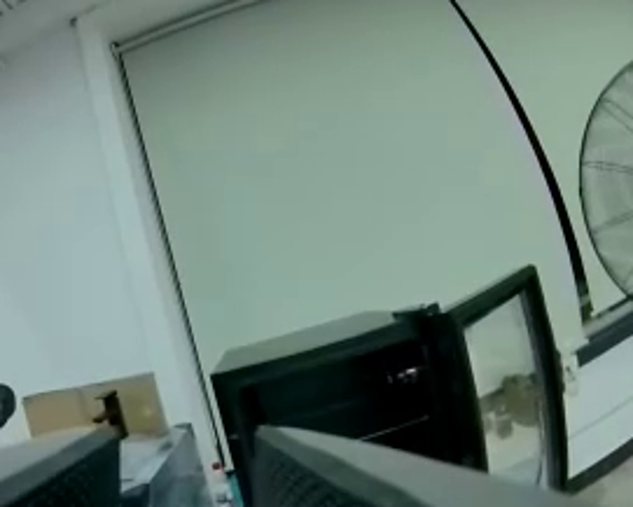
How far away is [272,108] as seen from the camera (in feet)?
4.851

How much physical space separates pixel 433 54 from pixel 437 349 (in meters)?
1.543

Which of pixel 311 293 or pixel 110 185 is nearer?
pixel 110 185

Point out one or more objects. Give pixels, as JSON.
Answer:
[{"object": "fridge", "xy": [351, 377]}]

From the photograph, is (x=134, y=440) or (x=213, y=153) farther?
(x=213, y=153)

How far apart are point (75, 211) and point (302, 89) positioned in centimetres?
110.1

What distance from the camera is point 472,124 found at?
1.588 meters

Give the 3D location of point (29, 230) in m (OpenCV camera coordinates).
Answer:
(-1.140, -0.099, 1.101)

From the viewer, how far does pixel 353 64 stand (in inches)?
61.25

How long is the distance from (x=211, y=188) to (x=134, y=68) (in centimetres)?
76.2

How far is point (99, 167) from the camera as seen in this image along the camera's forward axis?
1175mm

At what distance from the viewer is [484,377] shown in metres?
0.586

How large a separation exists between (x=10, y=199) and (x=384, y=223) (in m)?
1.588

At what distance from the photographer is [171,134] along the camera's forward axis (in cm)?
141.0

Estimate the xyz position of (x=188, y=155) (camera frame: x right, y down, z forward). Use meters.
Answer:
(-0.528, -0.427, 1.406)

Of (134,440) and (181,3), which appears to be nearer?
(134,440)

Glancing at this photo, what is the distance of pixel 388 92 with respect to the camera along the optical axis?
1.557m

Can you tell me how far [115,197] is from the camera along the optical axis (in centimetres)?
114.7
